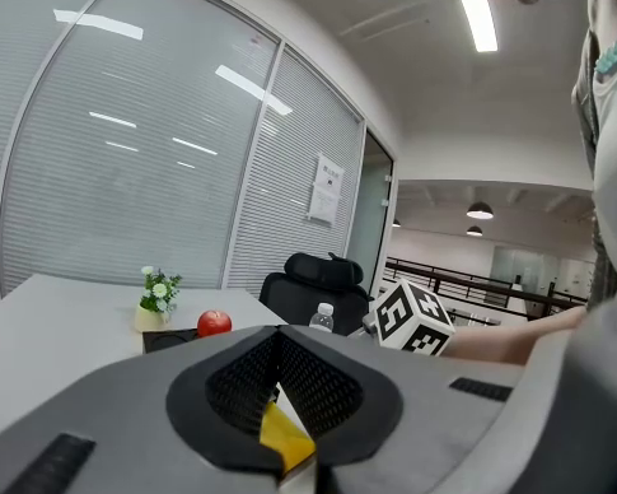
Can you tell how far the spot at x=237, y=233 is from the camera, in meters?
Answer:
0.993 m
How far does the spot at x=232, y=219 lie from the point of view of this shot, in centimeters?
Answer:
94.8 cm
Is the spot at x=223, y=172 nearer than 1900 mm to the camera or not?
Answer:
yes
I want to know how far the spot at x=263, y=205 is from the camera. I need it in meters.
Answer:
1.084 m
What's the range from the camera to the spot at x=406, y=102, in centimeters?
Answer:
245.3 cm
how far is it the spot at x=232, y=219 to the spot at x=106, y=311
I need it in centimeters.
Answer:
69.8 cm
